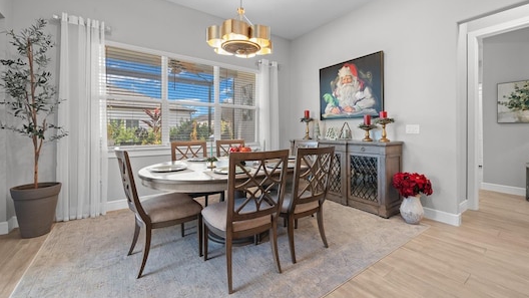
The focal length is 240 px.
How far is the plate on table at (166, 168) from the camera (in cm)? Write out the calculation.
Edges: (149, 169), (187, 166)
Actual size: about 33.2 cm
Size in pixels = sqrt((187 - 149)^2 + (169 - 166)^2) = 38 px
Depth = focal length * actual size / size in pixels = 240 * 33.2 / 38 = 209.7 cm
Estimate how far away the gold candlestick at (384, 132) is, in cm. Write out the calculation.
Edges: (386, 117), (381, 142)
Actual size: about 33.7 cm
Size in pixels = sqrt((386 - 381)^2 + (142 - 117)^2) = 25 px
Depth = focal length * actual size / size in pixels = 240 * 33.7 / 25 = 323.5 cm
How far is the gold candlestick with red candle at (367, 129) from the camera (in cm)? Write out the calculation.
Edges: (364, 115), (372, 140)
Actual size: about 35.0 cm
Size in pixels = sqrt((372 - 364)^2 + (140 - 115)^2) = 26 px
Depth = focal length * actual size / size in pixels = 240 * 35.0 / 26 = 323.1 cm
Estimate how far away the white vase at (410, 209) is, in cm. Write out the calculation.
Edges: (412, 195), (412, 224)
Actual size: about 32.5 cm
Size in pixels = 224 - 195 = 29 px
Depth = focal length * actual size / size in pixels = 240 * 32.5 / 29 = 269.0 cm
